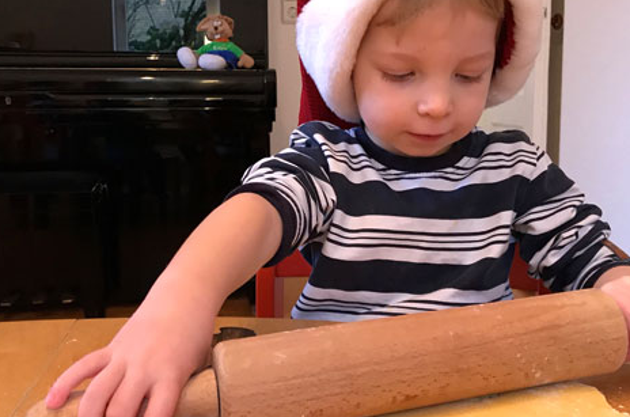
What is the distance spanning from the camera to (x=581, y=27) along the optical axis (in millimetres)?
2360

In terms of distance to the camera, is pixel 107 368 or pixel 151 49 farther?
pixel 151 49

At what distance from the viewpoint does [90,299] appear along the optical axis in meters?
2.31

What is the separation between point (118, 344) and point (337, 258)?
424 mm

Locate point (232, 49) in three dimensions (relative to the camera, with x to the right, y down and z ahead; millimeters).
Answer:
(-317, -615, 2684)

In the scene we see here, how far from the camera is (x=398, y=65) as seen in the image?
780mm

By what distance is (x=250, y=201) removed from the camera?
715 millimetres

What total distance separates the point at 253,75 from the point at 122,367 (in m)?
2.06

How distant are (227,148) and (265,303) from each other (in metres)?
1.59

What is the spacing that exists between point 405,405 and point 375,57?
0.44 m

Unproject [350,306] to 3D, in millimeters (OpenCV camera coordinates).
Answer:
(48, 129, 900)

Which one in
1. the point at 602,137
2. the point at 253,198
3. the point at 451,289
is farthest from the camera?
the point at 602,137

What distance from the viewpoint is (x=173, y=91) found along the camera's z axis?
96.5 inches

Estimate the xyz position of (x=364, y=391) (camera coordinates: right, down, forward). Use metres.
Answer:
(0.04, 0.14, 0.50)

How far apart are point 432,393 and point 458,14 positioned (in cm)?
44

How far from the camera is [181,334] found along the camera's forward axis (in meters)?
0.51

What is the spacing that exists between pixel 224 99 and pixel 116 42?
0.65m

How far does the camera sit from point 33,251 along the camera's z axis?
2.38m

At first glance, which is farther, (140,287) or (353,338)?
(140,287)

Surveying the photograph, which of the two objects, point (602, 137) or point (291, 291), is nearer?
point (291, 291)

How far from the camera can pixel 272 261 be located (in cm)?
76

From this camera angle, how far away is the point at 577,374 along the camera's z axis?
56cm

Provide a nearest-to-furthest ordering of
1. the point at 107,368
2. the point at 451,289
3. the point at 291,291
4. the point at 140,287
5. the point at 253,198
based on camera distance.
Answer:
the point at 107,368 < the point at 253,198 < the point at 451,289 < the point at 291,291 < the point at 140,287
